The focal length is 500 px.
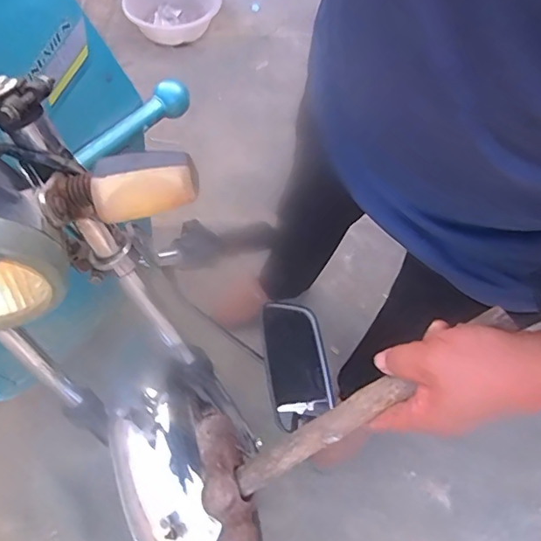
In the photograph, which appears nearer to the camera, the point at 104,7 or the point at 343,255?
the point at 343,255

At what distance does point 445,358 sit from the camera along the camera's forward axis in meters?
0.360

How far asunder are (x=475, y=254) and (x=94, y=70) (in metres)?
0.535

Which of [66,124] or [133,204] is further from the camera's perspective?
[66,124]

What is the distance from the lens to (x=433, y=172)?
1.257ft

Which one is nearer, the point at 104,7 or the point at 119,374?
the point at 119,374

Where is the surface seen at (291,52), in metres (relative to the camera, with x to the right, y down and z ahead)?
(0.067, -0.717, 1.614)

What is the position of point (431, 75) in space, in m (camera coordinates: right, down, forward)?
(0.091, -0.111, 0.287)

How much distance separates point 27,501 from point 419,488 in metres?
0.788

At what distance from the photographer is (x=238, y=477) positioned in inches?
17.95

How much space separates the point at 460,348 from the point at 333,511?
798mm

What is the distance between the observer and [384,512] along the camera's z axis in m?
1.022

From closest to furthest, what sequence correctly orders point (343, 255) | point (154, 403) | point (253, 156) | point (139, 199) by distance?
point (139, 199), point (154, 403), point (343, 255), point (253, 156)

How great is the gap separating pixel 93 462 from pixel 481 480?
2.580 ft

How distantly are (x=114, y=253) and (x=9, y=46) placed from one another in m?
0.294

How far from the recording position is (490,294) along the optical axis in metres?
0.511

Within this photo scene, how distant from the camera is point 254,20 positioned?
173.8 centimetres

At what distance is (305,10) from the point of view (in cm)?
174.4

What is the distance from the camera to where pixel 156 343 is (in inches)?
29.91

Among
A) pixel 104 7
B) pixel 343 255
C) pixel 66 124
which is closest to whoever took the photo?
pixel 66 124

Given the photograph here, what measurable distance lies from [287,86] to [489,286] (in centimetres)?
124.4

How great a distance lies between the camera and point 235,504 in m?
0.446

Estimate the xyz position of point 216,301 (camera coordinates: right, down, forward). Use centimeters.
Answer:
(-13.0, 7.4, 117.0)
